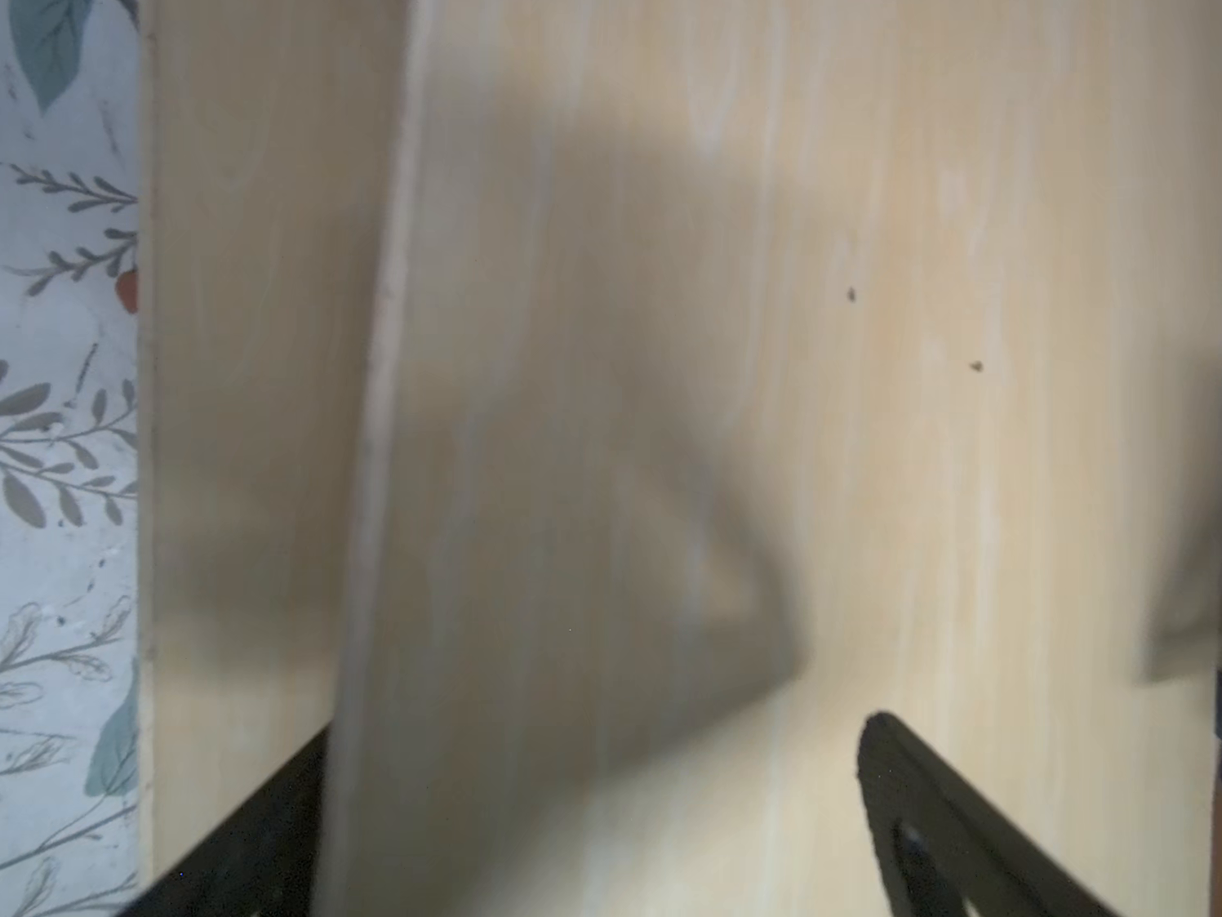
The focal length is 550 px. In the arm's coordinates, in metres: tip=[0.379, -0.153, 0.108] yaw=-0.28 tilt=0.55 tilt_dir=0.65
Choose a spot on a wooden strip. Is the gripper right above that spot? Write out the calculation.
Wooden strip: at (274, 28)
Where the gripper would land: (609, 742)
Error right in the picture: about -0.058 m
Error up in the picture: about 0.134 m
Picture right, in the arm's axes = (cos(yaw), sin(yaw)) = (cos(-0.28), sin(-0.28)) = (0.961, -0.276)
Picture up, in the arm's axes = (-sin(yaw), cos(yaw)) = (0.276, 0.961)
Move = error right * picture right + error up * picture up = -0.058 * (0.961, -0.276) + 0.134 * (0.276, 0.961) = (-0.019, 0.145) m
Goal = tip + move = (0.379, -0.153) + (-0.019, 0.145) = (0.360, -0.008) m
Distance to move = sqrt((-0.019)^2 + 0.145^2) = 0.146 m
Lined up (within 0.02 m)? 0.146 >= 0.02, so no
